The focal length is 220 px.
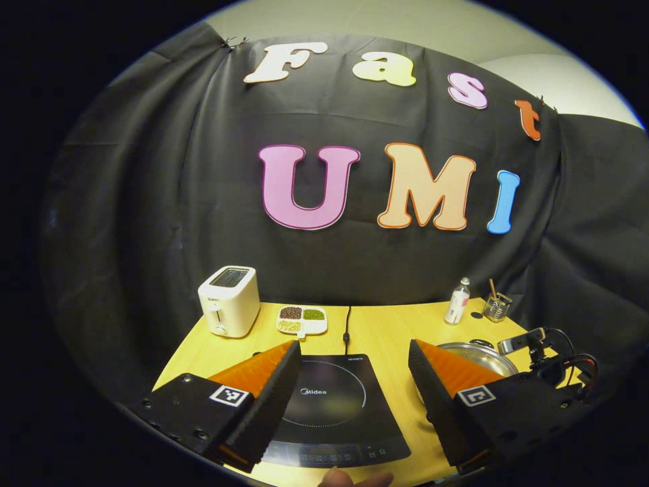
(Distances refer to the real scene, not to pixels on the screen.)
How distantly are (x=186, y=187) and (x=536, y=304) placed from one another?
162.0 centimetres

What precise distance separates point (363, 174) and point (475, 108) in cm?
55.9

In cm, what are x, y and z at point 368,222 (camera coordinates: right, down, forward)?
(13.3, -7.2, 65.1)

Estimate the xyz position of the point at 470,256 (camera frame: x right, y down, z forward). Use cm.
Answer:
(54.1, 5.2, 67.5)

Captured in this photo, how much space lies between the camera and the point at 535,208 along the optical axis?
0.583 meters

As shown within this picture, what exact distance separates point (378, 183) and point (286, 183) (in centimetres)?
27.6

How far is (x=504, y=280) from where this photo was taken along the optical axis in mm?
699

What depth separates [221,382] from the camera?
0.263ft

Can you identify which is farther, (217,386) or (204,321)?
(204,321)

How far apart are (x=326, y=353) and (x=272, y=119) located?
0.776m

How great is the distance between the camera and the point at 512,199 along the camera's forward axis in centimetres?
59.1

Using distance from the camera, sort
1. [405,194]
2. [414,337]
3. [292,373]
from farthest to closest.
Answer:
[405,194] > [414,337] > [292,373]

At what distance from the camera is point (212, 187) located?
0.629 m

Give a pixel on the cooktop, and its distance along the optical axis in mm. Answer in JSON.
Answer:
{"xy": [328, 399], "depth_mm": 289}

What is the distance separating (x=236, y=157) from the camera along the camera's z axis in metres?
0.603

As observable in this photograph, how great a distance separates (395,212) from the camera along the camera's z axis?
63.1cm

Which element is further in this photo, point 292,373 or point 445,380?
point 292,373

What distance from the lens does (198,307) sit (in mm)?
755

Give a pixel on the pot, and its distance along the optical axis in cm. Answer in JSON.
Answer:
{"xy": [473, 353], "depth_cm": 35.0}
